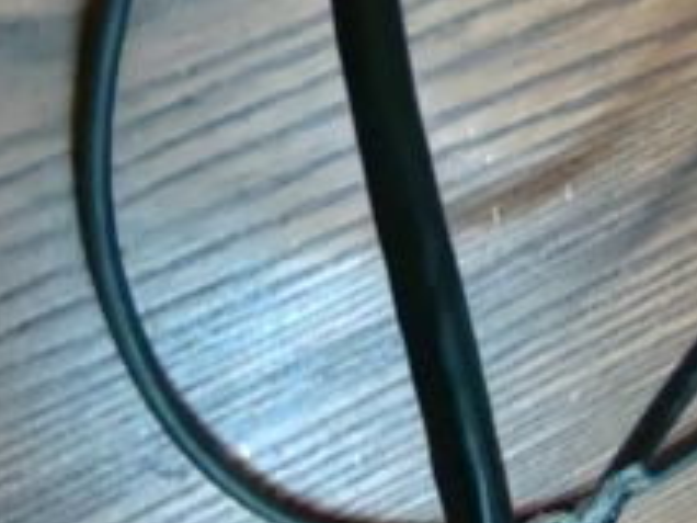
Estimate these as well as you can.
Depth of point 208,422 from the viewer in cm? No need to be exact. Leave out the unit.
17
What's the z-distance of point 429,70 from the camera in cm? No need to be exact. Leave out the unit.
15
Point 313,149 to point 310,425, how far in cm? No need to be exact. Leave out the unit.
5
